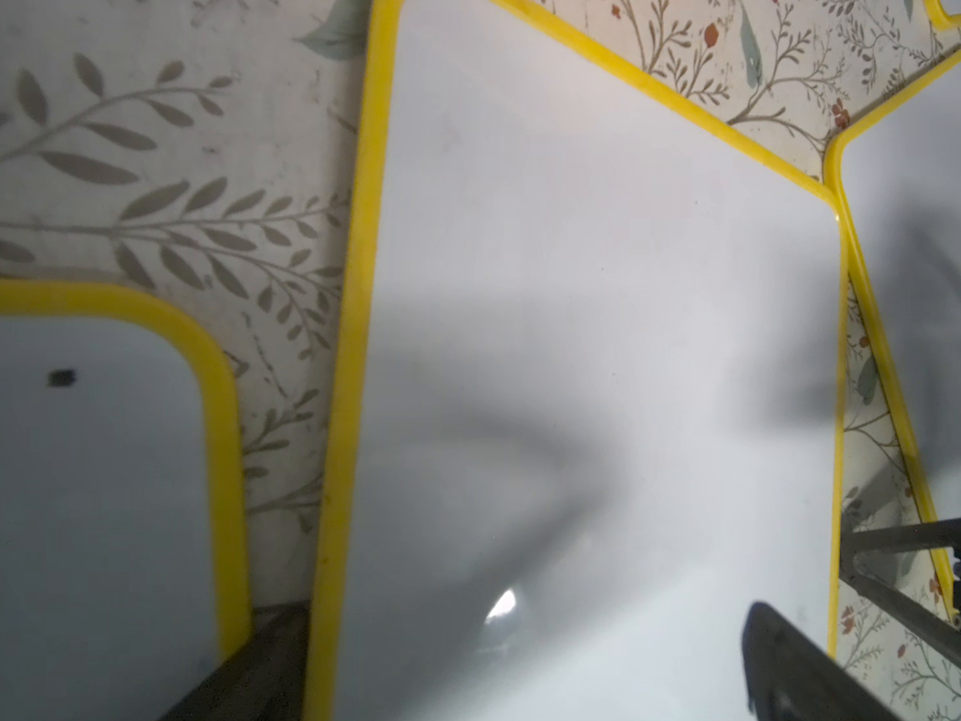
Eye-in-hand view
wrist-cam TCP alignment to the board at <76, 551> (cm) = left 8.2, up 2.6
claw tip to the whiteboard at <592, 446> distance (cm) = 5.1
